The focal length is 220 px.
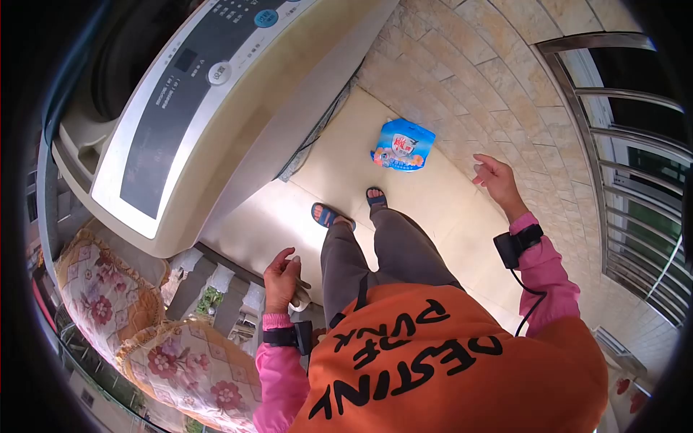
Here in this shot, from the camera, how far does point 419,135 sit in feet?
3.542

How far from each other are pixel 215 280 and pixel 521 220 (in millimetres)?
1442

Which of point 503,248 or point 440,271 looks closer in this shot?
point 503,248

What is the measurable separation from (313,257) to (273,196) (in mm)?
408

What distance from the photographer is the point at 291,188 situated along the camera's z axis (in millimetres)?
1109

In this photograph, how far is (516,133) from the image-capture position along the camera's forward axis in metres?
0.534

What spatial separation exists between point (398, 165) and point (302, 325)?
0.929 metres

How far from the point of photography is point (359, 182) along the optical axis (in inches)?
44.79

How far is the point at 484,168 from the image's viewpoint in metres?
0.390

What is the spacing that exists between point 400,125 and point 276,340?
1069 mm

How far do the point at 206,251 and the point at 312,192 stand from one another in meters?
0.761

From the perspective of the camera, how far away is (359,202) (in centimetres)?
119.2

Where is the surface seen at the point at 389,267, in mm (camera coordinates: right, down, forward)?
(69, 129, 580)

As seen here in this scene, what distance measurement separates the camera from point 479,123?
657 mm

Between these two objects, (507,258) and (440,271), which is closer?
(507,258)

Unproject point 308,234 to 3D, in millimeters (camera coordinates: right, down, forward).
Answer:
(-300, 85, 1193)

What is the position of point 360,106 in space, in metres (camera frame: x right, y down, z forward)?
(-0.011, -0.553, 0.999)

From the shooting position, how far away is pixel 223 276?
109.1 cm

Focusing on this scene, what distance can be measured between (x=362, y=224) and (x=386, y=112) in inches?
24.94

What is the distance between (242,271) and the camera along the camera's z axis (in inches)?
44.48
